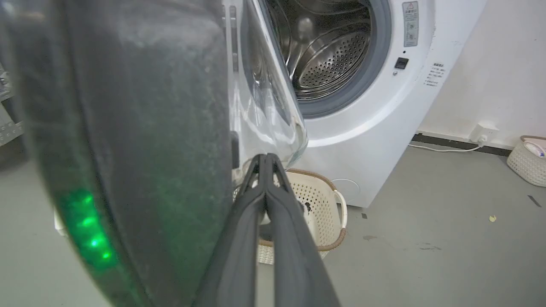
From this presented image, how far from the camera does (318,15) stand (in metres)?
0.69

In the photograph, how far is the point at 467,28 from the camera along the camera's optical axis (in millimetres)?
356

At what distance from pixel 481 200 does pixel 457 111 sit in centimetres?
42.6

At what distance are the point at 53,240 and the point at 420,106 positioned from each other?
986 mm

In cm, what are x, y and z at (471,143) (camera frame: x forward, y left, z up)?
(102.7, -103.4, 2.4)

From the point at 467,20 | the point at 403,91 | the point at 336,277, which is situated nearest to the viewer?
the point at 467,20

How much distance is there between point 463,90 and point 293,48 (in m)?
0.81

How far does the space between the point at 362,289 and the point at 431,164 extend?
0.73 metres

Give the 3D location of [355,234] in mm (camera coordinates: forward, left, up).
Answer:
(635, -259, -264)

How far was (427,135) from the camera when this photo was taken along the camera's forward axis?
3.460 ft

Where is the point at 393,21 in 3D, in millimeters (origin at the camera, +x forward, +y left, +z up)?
(387, -234, 245)

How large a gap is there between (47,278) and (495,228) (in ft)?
4.41

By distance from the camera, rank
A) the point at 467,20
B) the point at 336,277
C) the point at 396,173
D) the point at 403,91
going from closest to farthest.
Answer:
the point at 467,20, the point at 403,91, the point at 336,277, the point at 396,173

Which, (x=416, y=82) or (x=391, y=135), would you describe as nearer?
(x=416, y=82)

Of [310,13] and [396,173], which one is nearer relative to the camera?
[310,13]

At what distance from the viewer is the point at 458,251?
2.006 feet

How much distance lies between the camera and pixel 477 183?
865mm

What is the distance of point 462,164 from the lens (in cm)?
96.0

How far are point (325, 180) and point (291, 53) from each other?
0.49 meters

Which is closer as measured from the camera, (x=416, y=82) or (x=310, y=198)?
(x=416, y=82)

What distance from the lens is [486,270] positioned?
568 millimetres

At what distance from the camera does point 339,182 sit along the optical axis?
0.62m

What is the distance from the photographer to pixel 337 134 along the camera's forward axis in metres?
0.54
